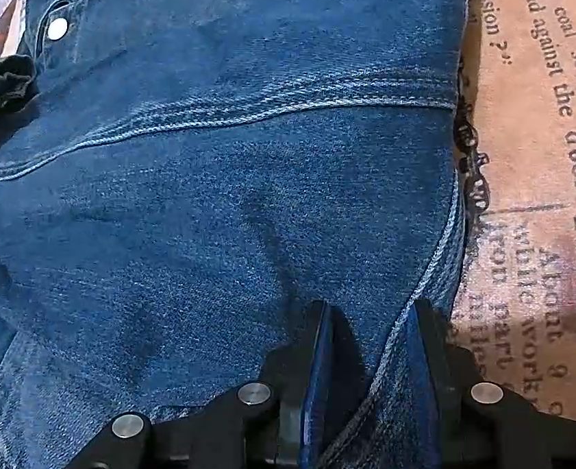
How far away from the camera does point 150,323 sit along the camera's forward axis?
0.13 meters

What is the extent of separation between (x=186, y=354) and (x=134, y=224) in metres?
0.05

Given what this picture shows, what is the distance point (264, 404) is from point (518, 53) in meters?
0.16

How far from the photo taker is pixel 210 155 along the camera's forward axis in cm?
14.1

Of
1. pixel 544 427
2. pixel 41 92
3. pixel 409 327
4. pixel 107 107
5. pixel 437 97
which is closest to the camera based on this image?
pixel 544 427

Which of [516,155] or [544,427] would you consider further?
[516,155]

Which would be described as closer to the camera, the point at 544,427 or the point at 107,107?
the point at 544,427

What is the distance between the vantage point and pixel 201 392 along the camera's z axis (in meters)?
0.11

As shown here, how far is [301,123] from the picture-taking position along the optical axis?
0.13m

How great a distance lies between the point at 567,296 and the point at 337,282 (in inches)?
2.97

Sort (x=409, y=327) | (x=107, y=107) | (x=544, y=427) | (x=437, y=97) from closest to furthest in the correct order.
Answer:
(x=544, y=427) < (x=409, y=327) < (x=437, y=97) < (x=107, y=107)

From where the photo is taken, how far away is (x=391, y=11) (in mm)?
132

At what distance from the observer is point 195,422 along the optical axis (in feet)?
0.24

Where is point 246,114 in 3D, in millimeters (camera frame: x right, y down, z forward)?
(-15, -40, 140)

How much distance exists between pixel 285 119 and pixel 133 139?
69mm

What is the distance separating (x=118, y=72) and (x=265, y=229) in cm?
13.1

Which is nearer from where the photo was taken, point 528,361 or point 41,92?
point 528,361

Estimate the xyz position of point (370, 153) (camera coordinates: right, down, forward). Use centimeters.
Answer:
(2.5, -2.4, 12.4)

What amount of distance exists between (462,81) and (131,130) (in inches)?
5.45

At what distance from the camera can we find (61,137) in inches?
7.68

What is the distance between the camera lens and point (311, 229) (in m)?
0.12

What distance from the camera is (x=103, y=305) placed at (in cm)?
13.4

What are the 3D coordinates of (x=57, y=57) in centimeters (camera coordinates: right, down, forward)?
(-16.8, -11.6, 24.6)
